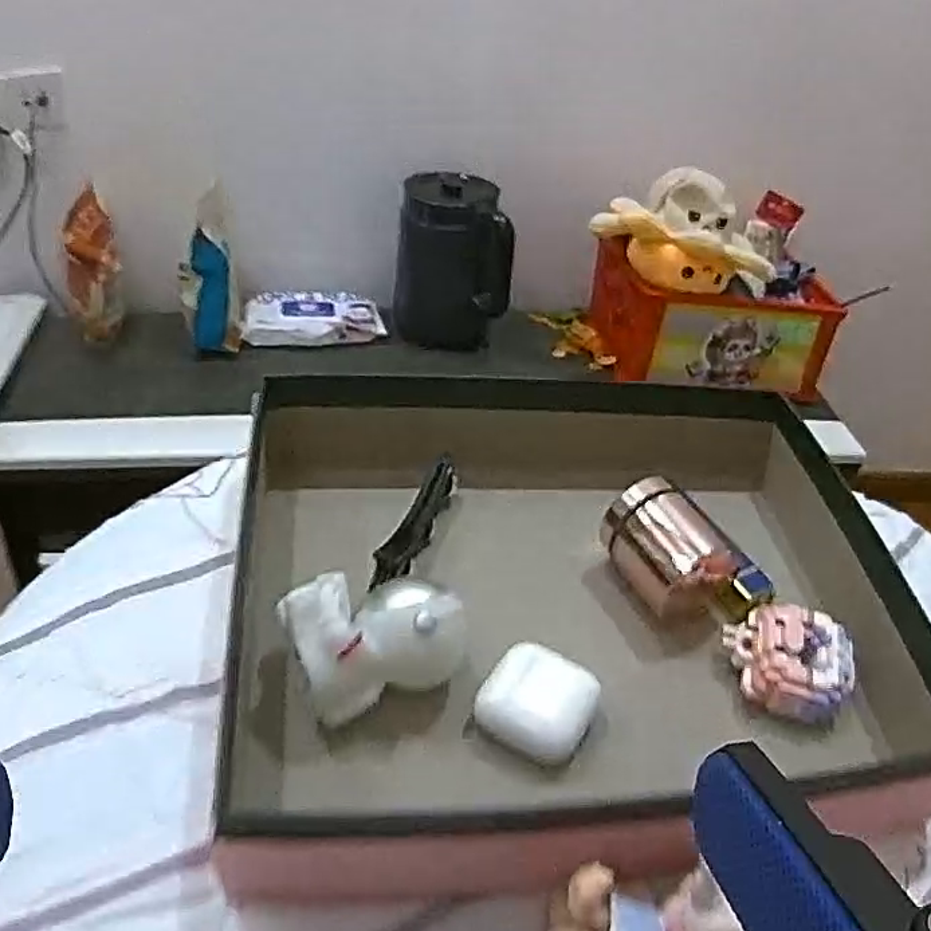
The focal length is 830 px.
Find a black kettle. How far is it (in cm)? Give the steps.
Location: (451, 282)
Endpoints: (396, 257), (513, 266)
Apparent size = sqrt((513 - 396)^2 + (266 - 257)^2) = 117 px
Physical size ≈ 15.6 cm
Depth = focal length * physical size / apparent size = 830 * 15.6 / 117 = 110.7 cm
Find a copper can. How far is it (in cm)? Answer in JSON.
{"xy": [662, 541], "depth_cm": 33.8}
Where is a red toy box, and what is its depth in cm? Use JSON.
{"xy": [714, 319], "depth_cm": 99.6}
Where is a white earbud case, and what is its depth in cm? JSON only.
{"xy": [537, 703], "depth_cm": 29.3}
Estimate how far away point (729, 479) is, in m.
0.42
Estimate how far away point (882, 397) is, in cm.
137.1
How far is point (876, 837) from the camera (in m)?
0.26
